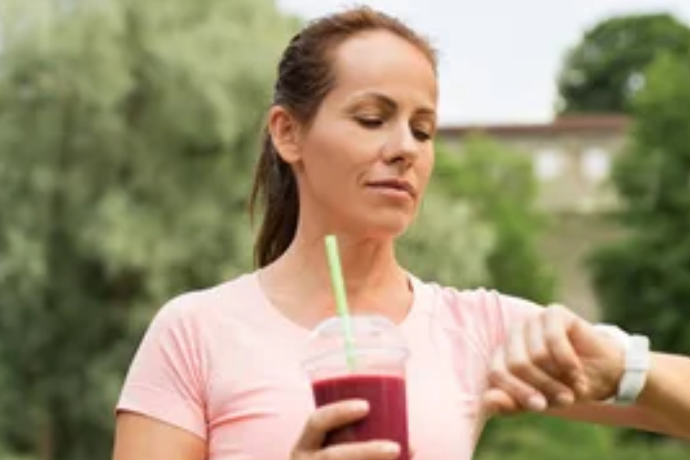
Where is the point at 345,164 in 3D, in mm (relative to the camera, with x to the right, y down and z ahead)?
(0, -99, 3045)

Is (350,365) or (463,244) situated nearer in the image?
(350,365)

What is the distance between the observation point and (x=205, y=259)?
89.1 ft

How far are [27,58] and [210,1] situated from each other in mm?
2561

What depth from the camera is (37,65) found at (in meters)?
26.8

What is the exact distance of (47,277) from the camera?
27090 mm

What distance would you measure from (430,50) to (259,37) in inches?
949

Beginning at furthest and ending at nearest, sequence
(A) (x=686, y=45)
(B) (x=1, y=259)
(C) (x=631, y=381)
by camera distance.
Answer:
(A) (x=686, y=45), (B) (x=1, y=259), (C) (x=631, y=381)

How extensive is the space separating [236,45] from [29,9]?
2696 millimetres

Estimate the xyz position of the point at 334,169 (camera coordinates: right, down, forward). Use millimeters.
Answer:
(-15, -91, 3055)

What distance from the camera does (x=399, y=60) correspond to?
3.05 meters

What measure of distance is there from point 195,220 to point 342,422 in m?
24.6

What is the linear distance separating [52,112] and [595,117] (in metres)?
37.9

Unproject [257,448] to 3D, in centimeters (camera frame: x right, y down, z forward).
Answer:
(-13, 31, 287)

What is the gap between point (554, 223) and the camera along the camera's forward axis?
170ft

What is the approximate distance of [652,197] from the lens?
1592 inches

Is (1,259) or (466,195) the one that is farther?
(466,195)

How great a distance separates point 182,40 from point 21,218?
3.18m

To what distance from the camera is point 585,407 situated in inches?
121

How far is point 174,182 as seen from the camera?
27.3m

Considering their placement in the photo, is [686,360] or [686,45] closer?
[686,360]

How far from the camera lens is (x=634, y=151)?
40959mm

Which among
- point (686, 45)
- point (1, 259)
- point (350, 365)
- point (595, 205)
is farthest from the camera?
point (686, 45)
